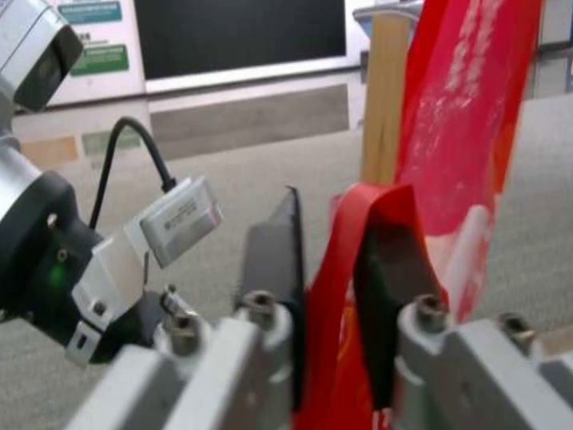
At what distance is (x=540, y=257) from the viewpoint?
3.502 ft

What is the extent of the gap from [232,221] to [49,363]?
0.709 metres

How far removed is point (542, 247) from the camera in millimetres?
1116

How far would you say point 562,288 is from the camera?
94.1cm

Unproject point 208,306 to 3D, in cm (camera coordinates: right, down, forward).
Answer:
(-21.1, 18.6, 104.9)

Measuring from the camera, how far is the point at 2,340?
102.6 cm

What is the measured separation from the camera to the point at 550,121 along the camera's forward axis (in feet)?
7.833

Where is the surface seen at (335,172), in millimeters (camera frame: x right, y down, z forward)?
(243, -158, 1912)

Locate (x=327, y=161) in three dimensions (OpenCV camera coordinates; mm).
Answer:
(222, -217, 2084)

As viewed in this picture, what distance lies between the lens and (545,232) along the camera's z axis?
46.78 inches

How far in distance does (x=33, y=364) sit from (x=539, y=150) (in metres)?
2.178

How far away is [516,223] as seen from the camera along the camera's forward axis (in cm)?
126.2

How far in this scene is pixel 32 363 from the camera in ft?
3.086

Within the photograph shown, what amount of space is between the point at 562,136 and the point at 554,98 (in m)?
1.017

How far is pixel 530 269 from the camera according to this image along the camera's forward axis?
1.028m
